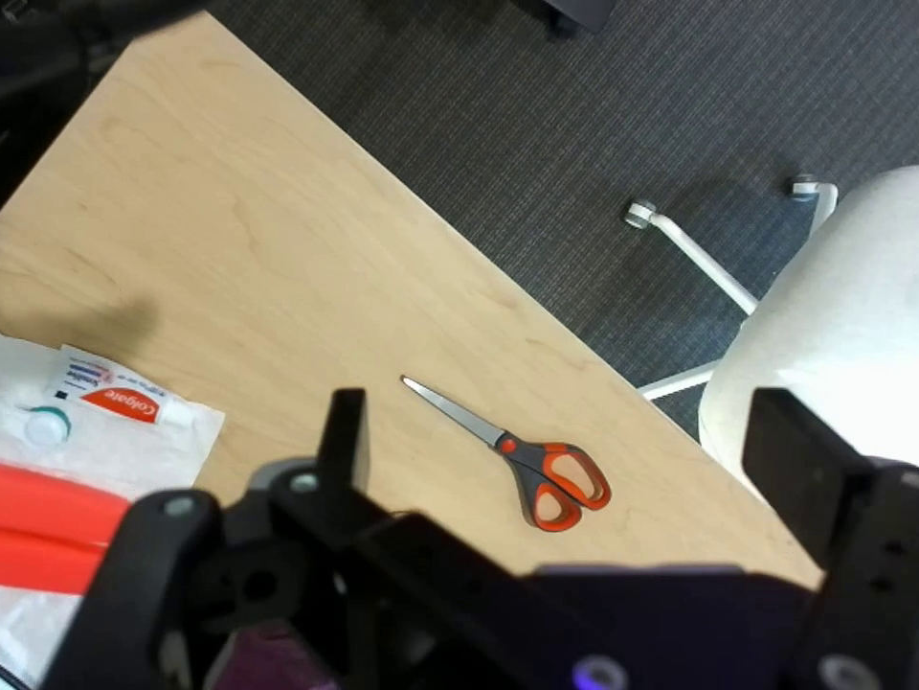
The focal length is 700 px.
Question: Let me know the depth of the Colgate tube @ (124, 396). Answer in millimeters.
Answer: 489 millimeters.

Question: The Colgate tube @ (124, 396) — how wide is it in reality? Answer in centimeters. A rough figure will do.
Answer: 3 centimeters.

